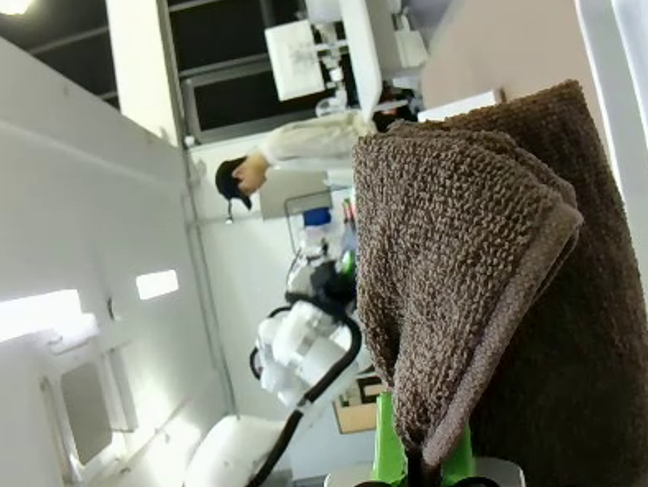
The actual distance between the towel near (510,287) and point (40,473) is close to 2.94 m.
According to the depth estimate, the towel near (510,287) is 0.11 m from the camera.
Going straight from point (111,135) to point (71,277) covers 1.51 m.
